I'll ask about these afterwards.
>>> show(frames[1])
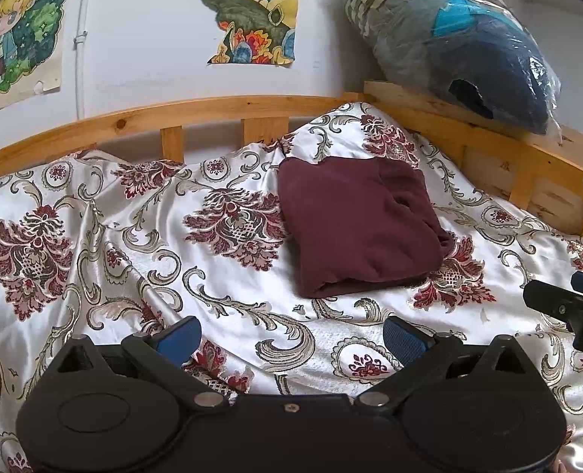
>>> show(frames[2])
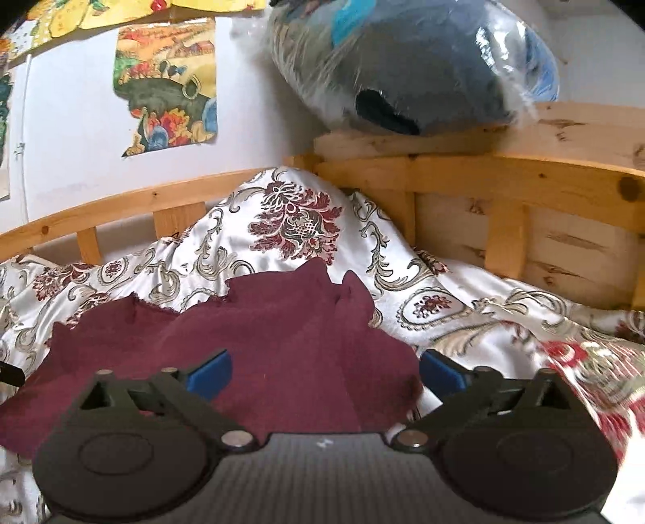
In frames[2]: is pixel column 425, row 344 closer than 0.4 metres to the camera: yep
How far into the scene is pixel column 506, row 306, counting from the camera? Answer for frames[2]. I'd estimate 0.275 metres.
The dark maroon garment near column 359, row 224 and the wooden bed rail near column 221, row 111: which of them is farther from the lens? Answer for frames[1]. The wooden bed rail, by depth.
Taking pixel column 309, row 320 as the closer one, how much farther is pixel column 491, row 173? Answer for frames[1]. I'd say 0.220 metres.
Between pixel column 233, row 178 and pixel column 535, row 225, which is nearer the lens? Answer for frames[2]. pixel column 535, row 225
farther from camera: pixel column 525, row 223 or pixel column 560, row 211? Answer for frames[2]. That's pixel column 525, row 223.
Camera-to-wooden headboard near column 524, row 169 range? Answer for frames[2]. Its depth is about 0.248 metres.
